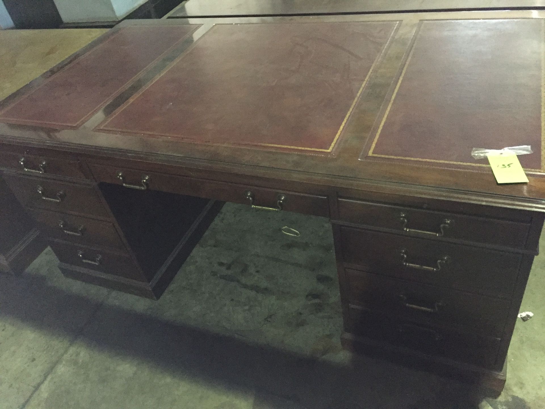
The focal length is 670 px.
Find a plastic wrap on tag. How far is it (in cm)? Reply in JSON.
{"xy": [500, 151], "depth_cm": 137.5}
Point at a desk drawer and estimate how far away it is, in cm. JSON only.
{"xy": [213, 190], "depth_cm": 159.5}
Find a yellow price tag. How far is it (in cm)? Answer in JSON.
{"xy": [507, 168], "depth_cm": 133.3}
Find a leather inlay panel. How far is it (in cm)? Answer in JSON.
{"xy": [261, 87], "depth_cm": 175.4}
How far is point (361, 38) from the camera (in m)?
1.91
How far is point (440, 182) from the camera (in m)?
1.35
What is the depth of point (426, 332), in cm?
168.3
